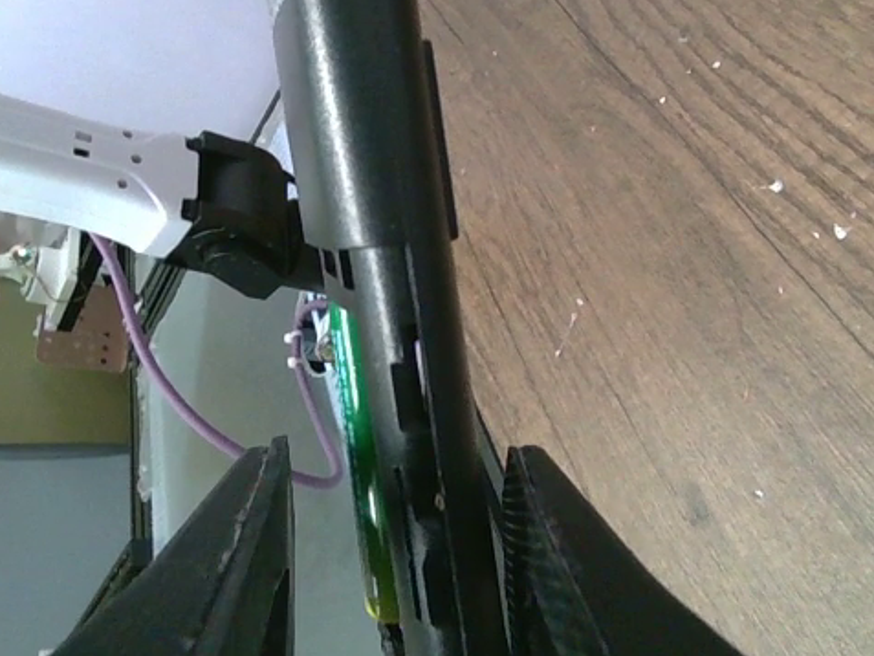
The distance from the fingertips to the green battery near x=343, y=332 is 2.8 cm.
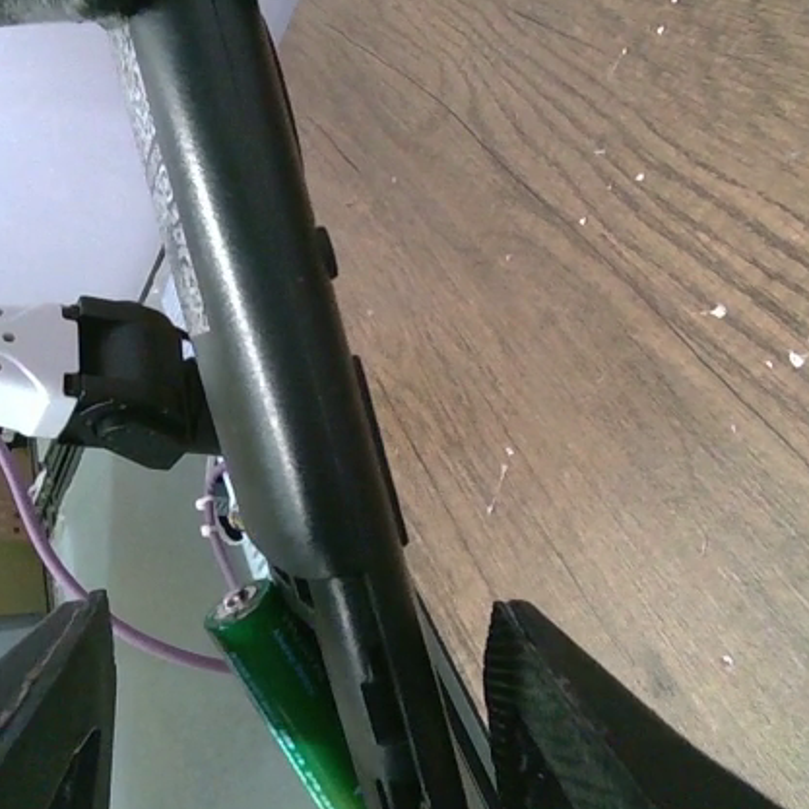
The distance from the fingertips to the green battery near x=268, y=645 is 0.8 cm.
